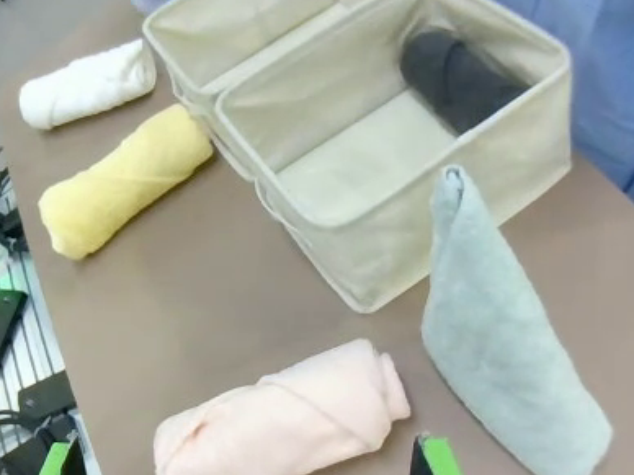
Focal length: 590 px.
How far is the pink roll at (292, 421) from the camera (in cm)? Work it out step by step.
Real size ≈ 21.2 cm
Edge pixels: (156, 473), (399, 382)
Size in pixels = √((399 − 156)² + (473 − 382)²) = 259 px
Depth = focal length × real size / size in pixels = 590 × 21.2 / 259 = 48.3 cm
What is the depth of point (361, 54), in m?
0.593
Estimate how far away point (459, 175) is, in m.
0.344
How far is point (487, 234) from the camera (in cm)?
34.6
